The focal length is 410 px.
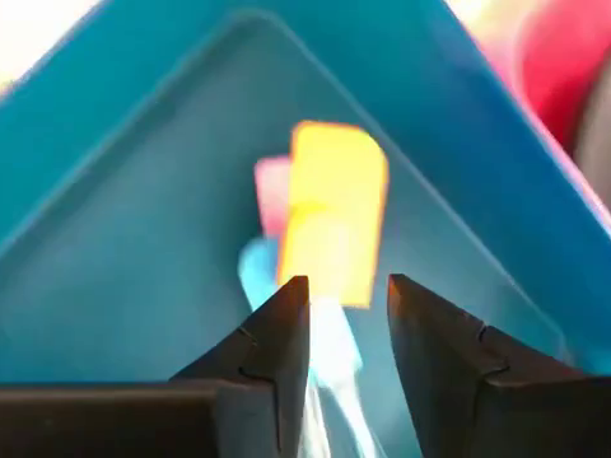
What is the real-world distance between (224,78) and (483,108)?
0.092 metres

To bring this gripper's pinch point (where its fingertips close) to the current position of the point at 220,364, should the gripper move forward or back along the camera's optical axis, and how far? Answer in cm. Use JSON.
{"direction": "back", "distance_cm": 4.7}

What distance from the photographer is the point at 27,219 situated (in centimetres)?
14.1

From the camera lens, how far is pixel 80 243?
0.482 ft

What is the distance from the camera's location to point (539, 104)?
0.627ft

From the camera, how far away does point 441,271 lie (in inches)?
7.36

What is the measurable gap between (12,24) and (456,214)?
0.181 meters

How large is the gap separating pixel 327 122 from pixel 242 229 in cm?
5.5

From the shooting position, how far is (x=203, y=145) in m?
0.155

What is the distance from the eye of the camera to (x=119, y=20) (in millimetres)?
97

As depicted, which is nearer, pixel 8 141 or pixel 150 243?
pixel 8 141

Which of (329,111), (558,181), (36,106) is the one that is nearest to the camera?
(36,106)

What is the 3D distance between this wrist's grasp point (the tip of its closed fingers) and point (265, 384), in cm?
5.6

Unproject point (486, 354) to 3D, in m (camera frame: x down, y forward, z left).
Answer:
(0.020, 0.065, -0.029)

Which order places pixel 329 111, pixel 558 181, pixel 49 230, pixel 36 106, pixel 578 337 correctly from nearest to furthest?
1. pixel 36 106
2. pixel 558 181
3. pixel 49 230
4. pixel 329 111
5. pixel 578 337

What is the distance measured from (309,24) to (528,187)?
0.094m

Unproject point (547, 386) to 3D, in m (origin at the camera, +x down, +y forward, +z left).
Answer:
(0.018, 0.047, -0.028)

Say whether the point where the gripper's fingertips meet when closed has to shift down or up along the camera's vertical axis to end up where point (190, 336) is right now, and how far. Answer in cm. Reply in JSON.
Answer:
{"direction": "down", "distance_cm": 2.4}

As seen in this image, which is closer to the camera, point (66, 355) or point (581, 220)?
point (581, 220)

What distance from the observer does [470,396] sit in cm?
6.3

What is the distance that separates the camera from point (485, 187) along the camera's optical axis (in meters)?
0.150

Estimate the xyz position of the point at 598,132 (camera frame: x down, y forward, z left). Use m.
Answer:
(-0.040, 0.169, -0.124)

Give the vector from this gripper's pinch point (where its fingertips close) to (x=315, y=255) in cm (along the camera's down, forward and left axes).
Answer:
(-0.9, 2.5, 1.0)

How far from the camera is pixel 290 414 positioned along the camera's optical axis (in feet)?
0.241

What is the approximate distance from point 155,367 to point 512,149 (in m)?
0.146

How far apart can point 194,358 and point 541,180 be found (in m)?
0.138
